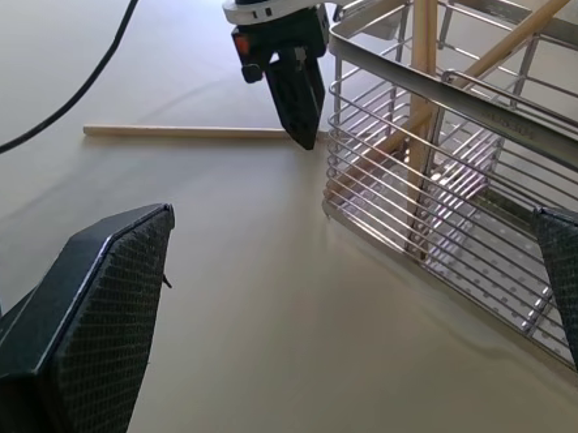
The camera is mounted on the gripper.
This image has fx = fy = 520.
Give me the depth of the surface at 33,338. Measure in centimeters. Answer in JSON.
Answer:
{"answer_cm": 6.1}
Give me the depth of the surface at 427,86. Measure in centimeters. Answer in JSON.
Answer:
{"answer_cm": 19.5}
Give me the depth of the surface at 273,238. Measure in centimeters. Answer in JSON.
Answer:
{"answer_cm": 33.8}
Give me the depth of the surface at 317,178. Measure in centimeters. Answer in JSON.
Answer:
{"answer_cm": 37.7}
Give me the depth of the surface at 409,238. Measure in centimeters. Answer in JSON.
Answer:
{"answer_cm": 31.1}
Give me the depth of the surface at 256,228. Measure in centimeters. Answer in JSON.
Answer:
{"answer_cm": 34.3}
